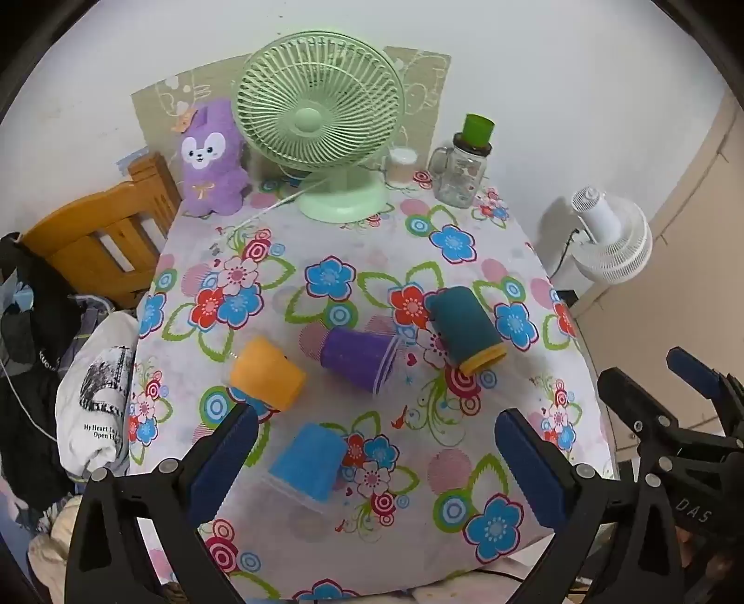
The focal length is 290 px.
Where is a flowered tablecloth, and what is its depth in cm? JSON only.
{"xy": [325, 232], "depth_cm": 45.4}
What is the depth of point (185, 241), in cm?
42.8
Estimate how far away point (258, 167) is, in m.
0.495
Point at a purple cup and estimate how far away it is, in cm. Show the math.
Location: (358, 355)
Opposite edges: (349, 382), (364, 332)
Size in pixels = √((364 − 349)² + (382 − 332)²) = 52 px
Real size ≈ 5.7 cm
Distance from the camera = focal length × real size / size in pixels = 290 × 5.7 / 52 = 31.8 cm
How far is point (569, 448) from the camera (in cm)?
31.2
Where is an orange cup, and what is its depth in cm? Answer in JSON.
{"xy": [268, 374], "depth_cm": 28.0}
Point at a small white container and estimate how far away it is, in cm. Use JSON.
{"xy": [402, 165], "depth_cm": 47.9}
